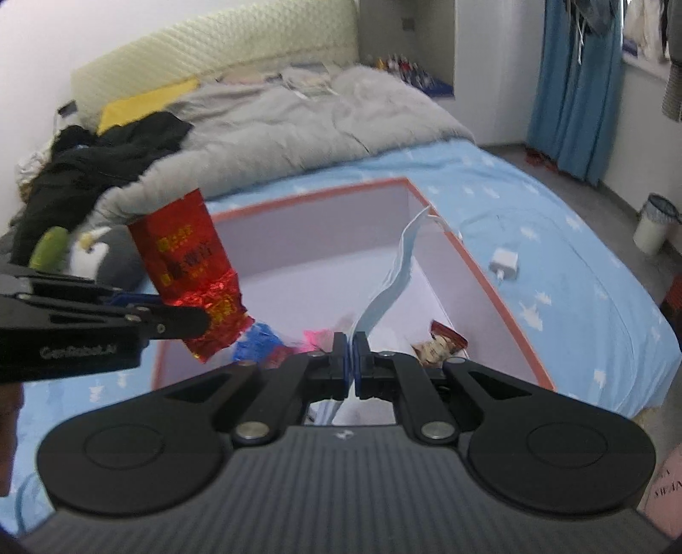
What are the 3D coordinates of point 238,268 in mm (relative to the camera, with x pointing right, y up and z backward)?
(-160, -7, -452)

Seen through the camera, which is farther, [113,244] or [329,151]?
[329,151]

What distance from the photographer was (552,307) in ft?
1.20

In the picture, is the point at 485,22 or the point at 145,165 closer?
the point at 145,165

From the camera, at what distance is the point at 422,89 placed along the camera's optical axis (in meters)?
1.50

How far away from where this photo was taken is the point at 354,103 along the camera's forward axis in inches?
35.23

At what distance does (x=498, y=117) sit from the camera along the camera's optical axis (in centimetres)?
171.3

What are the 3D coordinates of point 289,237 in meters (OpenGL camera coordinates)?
(-0.080, 0.038, -0.438)

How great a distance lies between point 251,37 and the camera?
4.524ft

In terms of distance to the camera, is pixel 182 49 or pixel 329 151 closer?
pixel 329 151

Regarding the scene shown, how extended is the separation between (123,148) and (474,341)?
85.7 cm

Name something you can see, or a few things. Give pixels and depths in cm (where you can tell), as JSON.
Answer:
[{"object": "blue bag", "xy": [259, 341], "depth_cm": 29.4}, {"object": "grey penguin plush", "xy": [107, 255], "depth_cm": 39.7}, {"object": "pale blue face mask", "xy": [390, 281]}, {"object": "white charger", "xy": [505, 261], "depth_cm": 41.5}, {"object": "grey duvet", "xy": [289, 124]}, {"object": "bin", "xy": [654, 221]}]

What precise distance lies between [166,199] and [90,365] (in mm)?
610

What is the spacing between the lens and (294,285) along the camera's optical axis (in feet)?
1.45

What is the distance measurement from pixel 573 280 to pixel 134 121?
4.204 ft

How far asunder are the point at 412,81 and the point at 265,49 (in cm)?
84.9

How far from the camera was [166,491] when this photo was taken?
0.04 meters

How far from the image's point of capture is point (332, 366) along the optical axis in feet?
0.33
